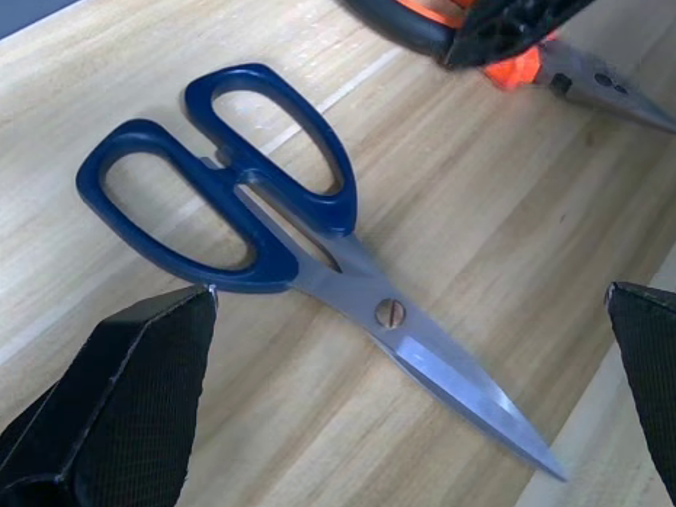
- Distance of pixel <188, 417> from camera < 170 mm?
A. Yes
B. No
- A.
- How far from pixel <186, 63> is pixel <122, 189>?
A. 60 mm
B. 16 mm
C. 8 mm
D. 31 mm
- A.
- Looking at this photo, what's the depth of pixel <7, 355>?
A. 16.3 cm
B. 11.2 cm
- A.
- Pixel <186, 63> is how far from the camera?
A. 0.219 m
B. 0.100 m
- A.
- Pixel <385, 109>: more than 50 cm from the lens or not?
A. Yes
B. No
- B.
